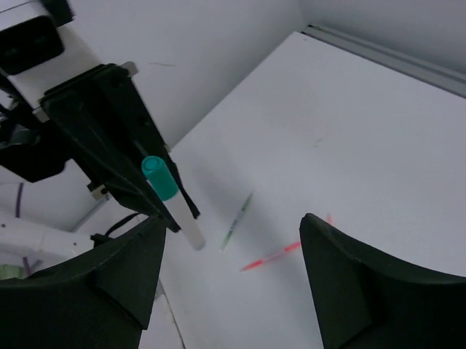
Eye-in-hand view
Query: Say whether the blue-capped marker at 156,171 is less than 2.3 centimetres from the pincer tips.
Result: No.
